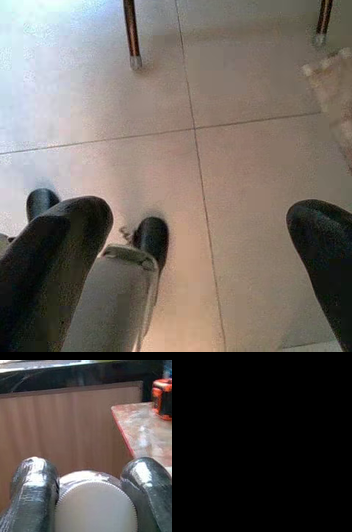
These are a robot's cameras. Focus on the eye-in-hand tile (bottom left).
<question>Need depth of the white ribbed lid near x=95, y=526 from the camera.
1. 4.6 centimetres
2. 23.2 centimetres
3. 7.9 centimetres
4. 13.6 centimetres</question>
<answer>3</answer>
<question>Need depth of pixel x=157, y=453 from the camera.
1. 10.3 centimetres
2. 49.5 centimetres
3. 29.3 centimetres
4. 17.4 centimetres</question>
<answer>2</answer>
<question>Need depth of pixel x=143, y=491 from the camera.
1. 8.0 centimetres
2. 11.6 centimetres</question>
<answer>1</answer>
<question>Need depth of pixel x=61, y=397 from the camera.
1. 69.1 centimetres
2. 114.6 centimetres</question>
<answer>2</answer>
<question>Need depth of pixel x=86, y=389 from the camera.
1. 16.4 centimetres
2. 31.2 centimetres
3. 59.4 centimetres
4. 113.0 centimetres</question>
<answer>4</answer>
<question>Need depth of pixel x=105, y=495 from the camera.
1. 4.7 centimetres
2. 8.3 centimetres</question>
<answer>2</answer>
